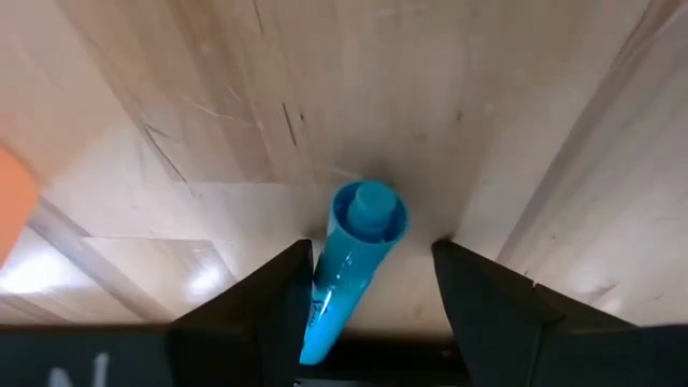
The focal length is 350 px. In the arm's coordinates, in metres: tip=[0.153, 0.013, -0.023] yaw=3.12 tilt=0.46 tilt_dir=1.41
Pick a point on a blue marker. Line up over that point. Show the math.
Blue marker: at (349, 268)
Spot straight below the gripper: (379, 256)
Gap right in the image: about -0.008 m
Gap up in the image: about 0.017 m, after correcting for the viewing angle (in raw pixels, the point is below the landing spot)
Image right, in the arm's axes = (cos(yaw), sin(yaw)) = (cos(3.12), sin(3.12)) = (-1.000, 0.022)
Image up, in the arm's axes = (-sin(yaw), cos(yaw)) = (-0.022, -1.000)
Move = gap right * image right + gap up * image up = -0.008 * (-1.000, 0.022) + 0.017 * (-0.022, -1.000) = (0.008, -0.017) m
Goal = tip + move = (0.153, 0.013) + (0.008, -0.017) = (0.161, -0.004) m
Distance to move = sqrt(0.008^2 + (-0.017)^2) = 0.019 m
Already lined up (within 0.02 m)? 0.019 < 0.02, so yes
